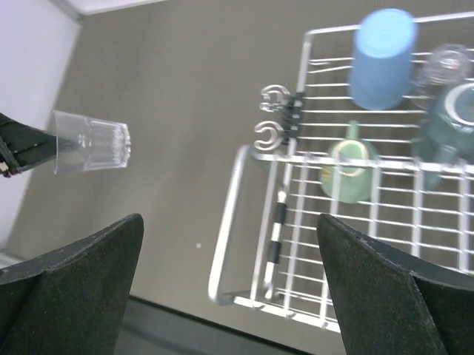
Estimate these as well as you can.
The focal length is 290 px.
### Which side of the gripper, from the camera's view, would a correct description put the mug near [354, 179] on, right or left?
A. left
B. right
B

### A graduated filter darkens the photo progressively toward its bottom edge. Which of the mug or the blue tumbler gets darkened more?
A. the mug
B. the blue tumbler
A

### Which direction, right or left, in the camera's frame, would you tell someone to slide the mug so it sits level with the gripper side to side?
A. right
B. left
B

### If the left half of the photo were blacked out, could you still see the blue tumbler?
A. no
B. yes
B

